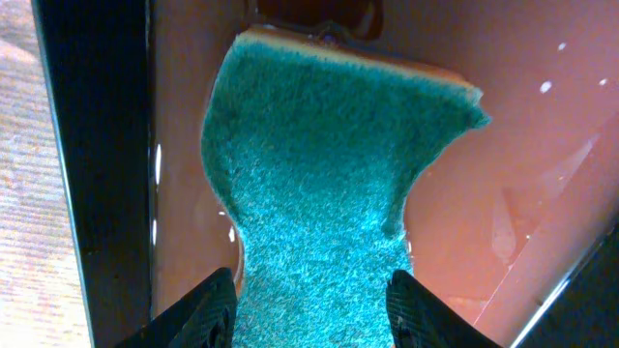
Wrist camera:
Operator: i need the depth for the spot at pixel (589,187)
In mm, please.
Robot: I'd say 118 mm.
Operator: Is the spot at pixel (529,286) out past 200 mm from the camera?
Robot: no
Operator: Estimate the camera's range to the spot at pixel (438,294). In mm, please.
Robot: Close to 144 mm.
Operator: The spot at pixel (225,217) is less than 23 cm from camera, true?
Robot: yes
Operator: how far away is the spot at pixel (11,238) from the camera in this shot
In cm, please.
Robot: Its depth is about 13.4 cm.
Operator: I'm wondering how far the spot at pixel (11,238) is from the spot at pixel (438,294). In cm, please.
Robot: Estimated: 19.0 cm.
